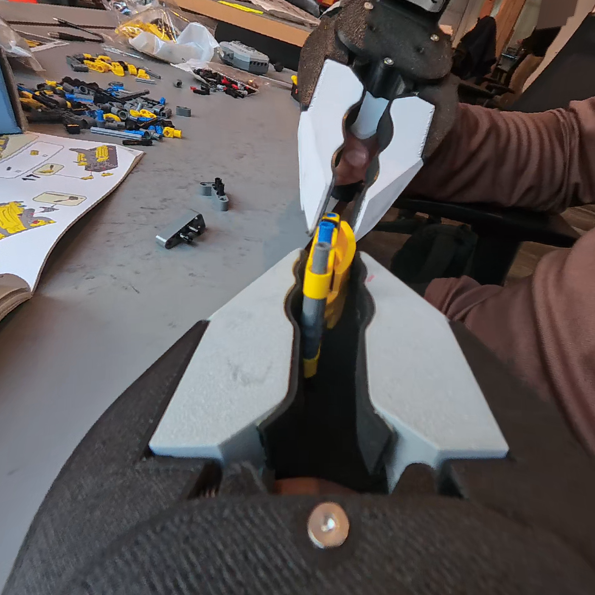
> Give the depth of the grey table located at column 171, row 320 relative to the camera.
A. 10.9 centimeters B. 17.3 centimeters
B
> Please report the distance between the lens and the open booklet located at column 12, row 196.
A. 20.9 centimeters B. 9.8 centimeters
A
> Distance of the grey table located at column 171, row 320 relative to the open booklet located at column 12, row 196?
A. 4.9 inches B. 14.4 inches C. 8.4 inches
A
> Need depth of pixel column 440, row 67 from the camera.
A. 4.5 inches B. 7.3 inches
B
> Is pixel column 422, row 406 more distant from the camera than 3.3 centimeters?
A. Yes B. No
A
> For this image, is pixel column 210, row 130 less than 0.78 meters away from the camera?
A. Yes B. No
A
